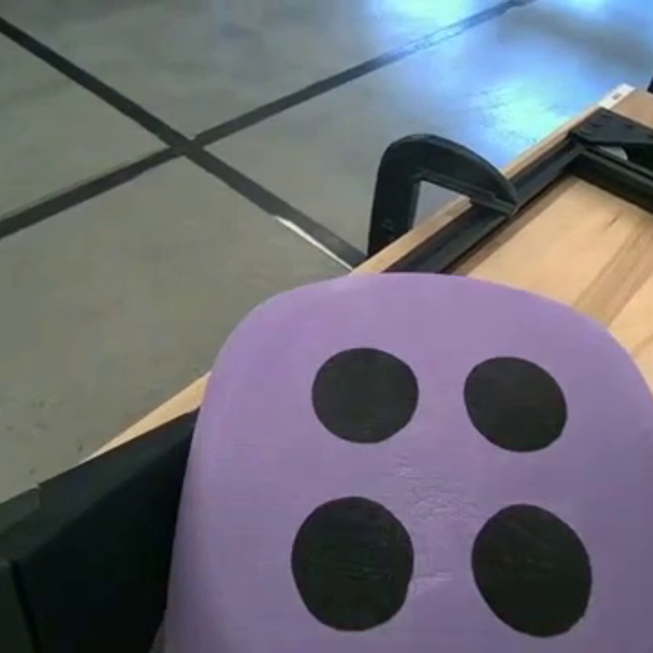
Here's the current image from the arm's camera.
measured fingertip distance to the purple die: 2.5 centimeters
